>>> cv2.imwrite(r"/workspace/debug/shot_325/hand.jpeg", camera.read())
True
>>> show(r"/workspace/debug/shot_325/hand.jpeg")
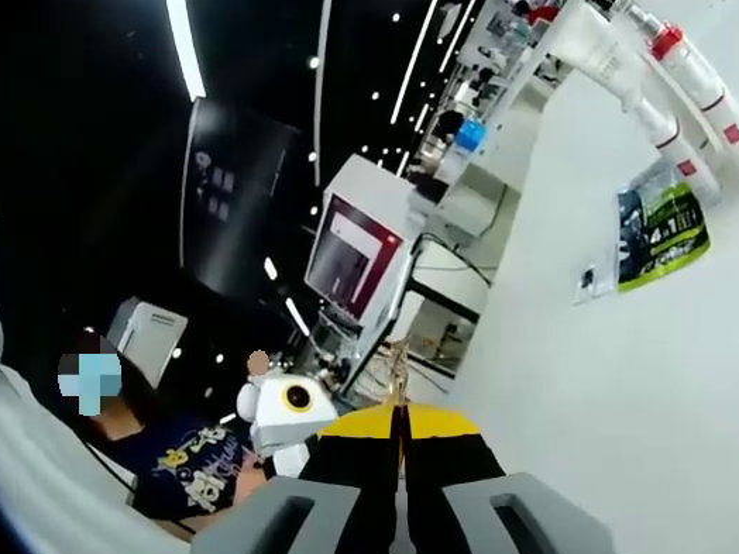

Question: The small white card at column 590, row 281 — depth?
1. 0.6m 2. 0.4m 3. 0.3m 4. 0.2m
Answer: 3

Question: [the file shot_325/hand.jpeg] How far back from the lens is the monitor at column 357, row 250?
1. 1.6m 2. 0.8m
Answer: 2

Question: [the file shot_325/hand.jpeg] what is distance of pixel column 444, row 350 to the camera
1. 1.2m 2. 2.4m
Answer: 2

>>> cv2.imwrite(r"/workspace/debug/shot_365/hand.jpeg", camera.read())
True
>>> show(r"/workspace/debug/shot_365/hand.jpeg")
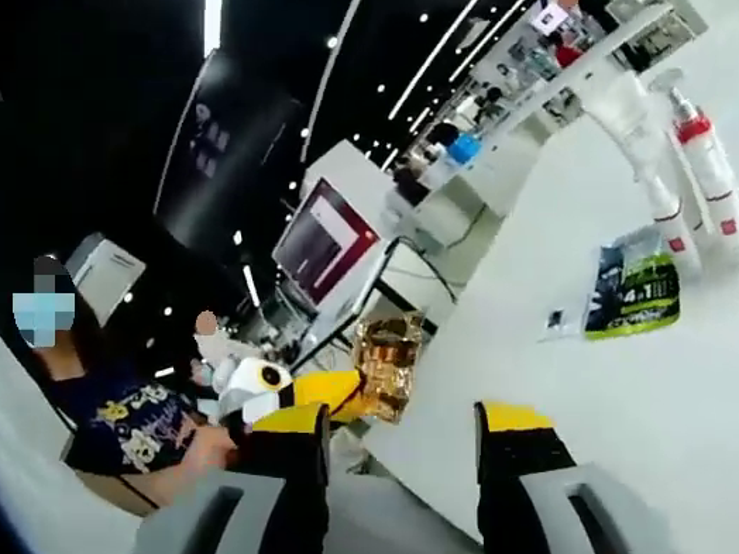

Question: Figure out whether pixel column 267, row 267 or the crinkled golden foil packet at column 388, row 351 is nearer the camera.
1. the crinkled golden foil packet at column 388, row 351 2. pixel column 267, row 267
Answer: 1

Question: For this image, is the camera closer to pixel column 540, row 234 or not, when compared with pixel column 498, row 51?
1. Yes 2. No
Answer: 1

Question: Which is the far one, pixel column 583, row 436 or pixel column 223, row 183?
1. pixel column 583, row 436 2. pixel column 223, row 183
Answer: 2

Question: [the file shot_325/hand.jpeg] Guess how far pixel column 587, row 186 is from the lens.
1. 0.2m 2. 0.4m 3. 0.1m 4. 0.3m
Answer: 2

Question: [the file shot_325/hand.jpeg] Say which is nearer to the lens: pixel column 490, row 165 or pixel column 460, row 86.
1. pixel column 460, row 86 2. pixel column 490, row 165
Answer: 2

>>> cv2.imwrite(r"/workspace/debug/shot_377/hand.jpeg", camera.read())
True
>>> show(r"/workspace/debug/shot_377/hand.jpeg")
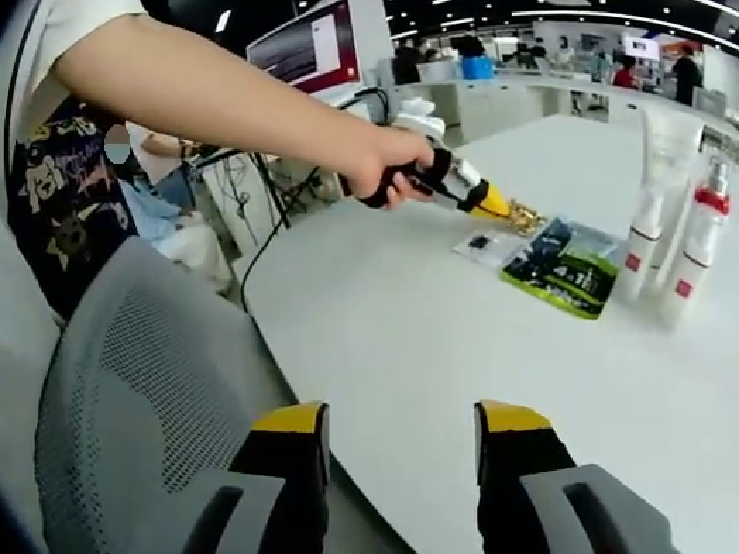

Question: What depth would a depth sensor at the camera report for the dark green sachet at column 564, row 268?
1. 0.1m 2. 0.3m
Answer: 2

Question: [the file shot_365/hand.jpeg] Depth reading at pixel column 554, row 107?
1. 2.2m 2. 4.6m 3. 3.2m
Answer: 3

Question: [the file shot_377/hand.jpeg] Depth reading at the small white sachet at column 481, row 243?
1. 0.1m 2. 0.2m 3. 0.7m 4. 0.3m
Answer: 4

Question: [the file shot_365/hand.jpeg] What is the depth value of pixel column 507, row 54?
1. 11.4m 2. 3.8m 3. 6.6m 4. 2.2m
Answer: 2

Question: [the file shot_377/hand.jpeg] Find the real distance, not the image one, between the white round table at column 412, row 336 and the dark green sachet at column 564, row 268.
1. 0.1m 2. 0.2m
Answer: 2

